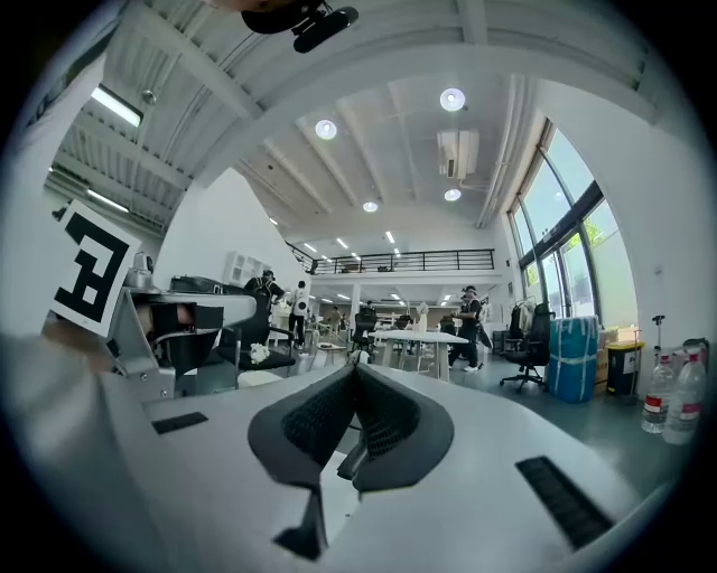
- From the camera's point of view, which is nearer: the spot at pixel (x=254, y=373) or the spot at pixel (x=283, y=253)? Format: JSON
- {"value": "spot at pixel (x=254, y=373)"}
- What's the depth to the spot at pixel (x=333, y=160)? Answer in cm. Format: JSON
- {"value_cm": 486}
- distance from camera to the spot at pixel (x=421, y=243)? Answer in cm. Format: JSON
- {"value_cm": 586}
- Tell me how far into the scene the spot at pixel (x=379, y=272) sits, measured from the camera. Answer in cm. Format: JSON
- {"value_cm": 611}
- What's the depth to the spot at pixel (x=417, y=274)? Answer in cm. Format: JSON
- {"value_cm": 561}
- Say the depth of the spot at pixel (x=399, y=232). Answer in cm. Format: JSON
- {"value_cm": 633}
